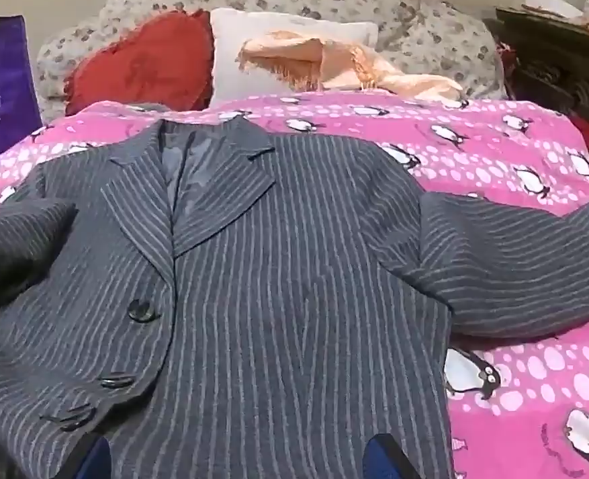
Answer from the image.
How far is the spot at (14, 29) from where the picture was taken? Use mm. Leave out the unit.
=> 650
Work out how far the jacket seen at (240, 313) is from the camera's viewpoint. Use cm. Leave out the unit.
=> 28.9
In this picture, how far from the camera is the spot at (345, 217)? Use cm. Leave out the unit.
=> 37.6
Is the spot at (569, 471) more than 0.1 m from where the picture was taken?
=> yes
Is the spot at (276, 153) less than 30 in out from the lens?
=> yes
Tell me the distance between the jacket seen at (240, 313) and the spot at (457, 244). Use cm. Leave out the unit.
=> 17.3
